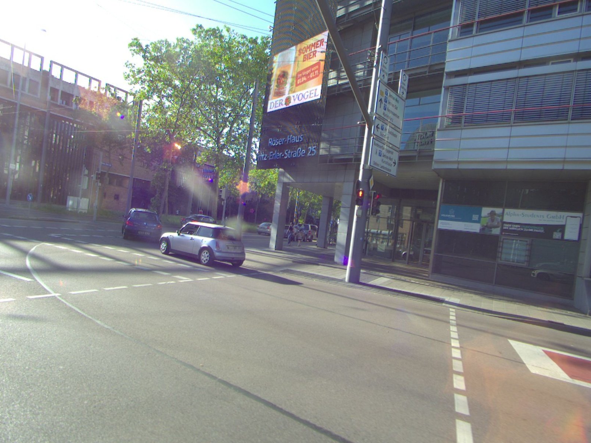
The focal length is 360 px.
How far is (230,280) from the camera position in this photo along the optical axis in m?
9.88

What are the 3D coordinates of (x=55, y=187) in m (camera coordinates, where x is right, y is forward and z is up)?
(-34.52, 50.87, 4.70)

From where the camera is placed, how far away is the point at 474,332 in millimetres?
7665

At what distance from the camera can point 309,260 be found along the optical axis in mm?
18127

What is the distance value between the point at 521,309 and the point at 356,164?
9.20 meters

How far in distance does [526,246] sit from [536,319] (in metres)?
4.90

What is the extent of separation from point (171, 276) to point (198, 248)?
3.59 metres

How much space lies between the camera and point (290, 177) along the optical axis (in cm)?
2111

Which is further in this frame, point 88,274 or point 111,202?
point 111,202

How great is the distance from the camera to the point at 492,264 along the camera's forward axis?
579 inches

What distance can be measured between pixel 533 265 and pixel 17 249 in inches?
672

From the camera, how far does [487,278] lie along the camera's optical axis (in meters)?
14.7

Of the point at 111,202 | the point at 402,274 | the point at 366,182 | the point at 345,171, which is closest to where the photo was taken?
the point at 366,182

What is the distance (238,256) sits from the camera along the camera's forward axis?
41.4ft

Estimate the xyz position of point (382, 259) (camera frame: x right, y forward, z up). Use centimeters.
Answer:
(523, 2213, -219)

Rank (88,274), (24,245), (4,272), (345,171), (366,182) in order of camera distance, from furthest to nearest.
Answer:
(345,171) → (366,182) → (24,245) → (88,274) → (4,272)

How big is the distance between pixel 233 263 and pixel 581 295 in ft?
38.2

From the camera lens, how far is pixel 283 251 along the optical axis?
21.2m

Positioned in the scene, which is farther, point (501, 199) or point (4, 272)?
point (501, 199)

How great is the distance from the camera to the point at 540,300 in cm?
1345

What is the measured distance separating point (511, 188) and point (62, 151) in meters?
56.6

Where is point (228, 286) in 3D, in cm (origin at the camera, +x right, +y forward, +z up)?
(-166, 893, -156)

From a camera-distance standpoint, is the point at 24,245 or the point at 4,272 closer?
the point at 4,272
